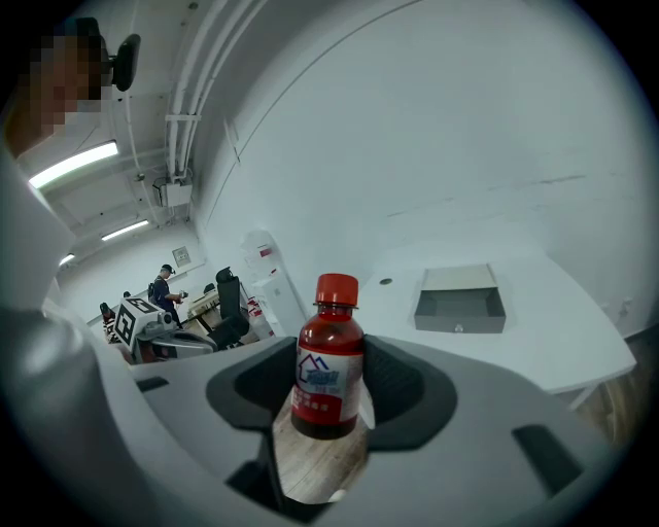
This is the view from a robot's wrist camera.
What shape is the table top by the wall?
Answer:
It is a flat slab with straight edges and angled corners.
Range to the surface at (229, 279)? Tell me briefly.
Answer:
Somewhere near 158.3 cm.
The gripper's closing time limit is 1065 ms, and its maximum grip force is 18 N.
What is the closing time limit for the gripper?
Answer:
The gripper's closing time limit is 1065 ms.
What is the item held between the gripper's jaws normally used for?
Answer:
Holding liquid
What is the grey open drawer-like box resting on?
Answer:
It is resting on a white table against a white wall.
